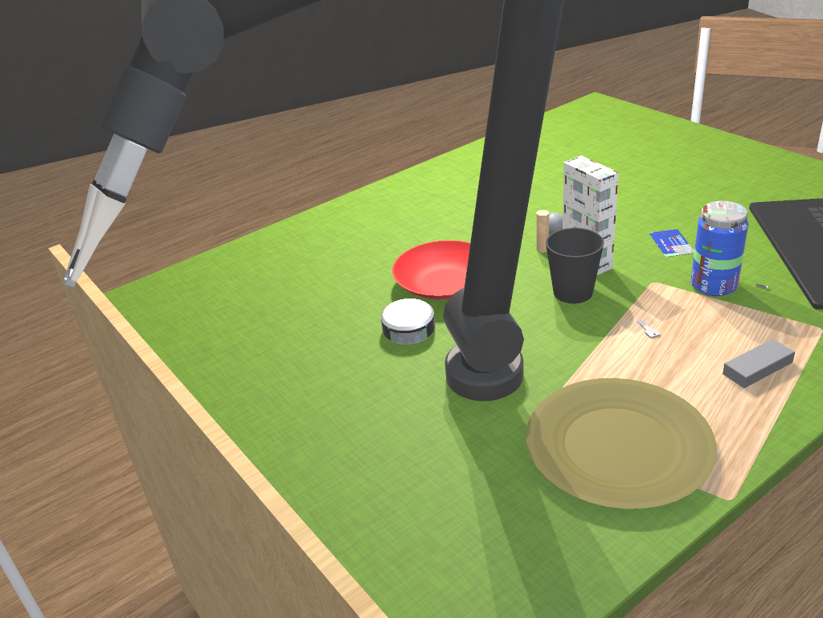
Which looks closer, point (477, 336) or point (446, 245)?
point (477, 336)

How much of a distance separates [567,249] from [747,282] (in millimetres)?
299

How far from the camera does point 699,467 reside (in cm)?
101.1

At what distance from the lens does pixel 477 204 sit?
105.0 centimetres

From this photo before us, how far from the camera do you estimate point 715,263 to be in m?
1.285

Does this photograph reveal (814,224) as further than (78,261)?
Yes

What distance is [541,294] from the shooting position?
1371 millimetres

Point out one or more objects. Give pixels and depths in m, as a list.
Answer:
- key [648,330]: 1.262 m
- cup [574,269]: 1.294 m

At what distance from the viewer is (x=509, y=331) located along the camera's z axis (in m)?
1.113

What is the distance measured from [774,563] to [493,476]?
1150 mm

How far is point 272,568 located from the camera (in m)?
0.991

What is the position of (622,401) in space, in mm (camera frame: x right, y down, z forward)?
(290, 128, 1128)

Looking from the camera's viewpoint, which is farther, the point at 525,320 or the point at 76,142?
the point at 76,142

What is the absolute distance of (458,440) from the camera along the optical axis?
1106 millimetres

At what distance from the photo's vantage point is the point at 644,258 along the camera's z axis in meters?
1.435

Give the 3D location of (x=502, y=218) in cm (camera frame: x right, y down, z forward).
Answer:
(11.5, -11.4, 103.1)

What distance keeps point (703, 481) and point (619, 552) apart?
0.145 meters

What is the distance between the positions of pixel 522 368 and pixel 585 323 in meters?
0.176
